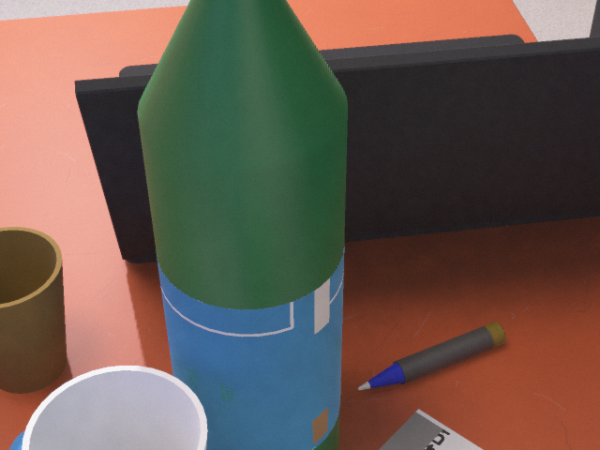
Give me the range from the camera to the marker @ (439, 356). Answer in centimetres.
~61.3 centimetres
how far away is the surface at (221, 61) from the camera in this shot
Answer in centimetres.
~38.7 centimetres
Please compare the surface at (180, 275) and the surface at (125, 223) and say which is nearer to the camera.
The surface at (180, 275)
Taking 67 centimetres as the threshold, is the surface at (140, 388) beyond it from the camera? (yes/no)
No
